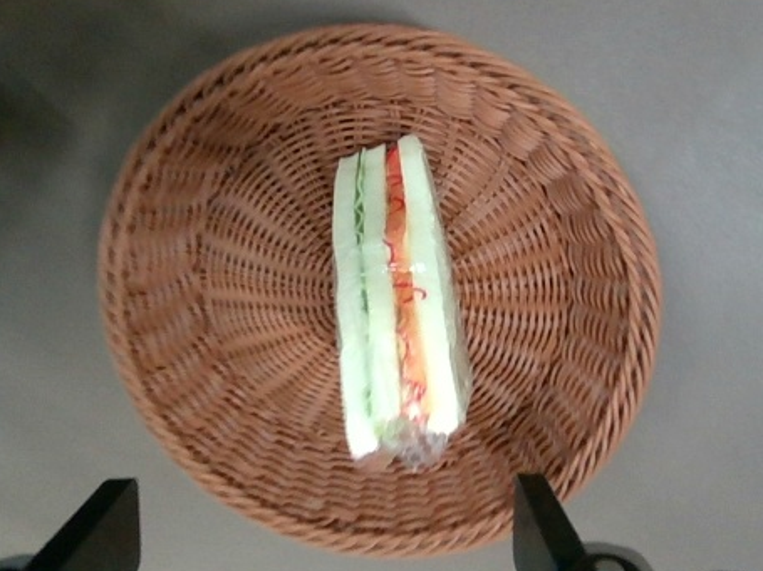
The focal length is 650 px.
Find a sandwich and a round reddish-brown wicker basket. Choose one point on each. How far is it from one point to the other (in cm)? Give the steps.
Sandwich: at (398, 303), depth ≈ 28.3 cm
Round reddish-brown wicker basket: at (205, 320), depth ≈ 39.6 cm
Offset in the image plane ≈ 12.3 cm
Depth offset = 39.6 − 28.3 = 11.3 cm
Total distance = √(offset in the image plane² + depth offset²) = √(12.3² + 11.3²) = 16.7 cm
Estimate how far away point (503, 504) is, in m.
0.36
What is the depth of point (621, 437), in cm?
33.6
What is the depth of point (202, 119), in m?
0.32
